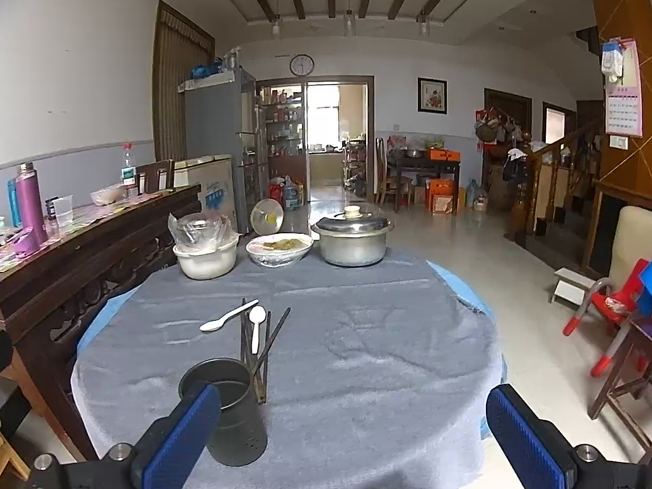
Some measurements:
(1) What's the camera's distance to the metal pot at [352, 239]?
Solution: 78.1 centimeters
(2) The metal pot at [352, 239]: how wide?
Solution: 19.3 centimeters
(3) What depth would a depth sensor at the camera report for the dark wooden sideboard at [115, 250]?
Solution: 65.5 centimeters
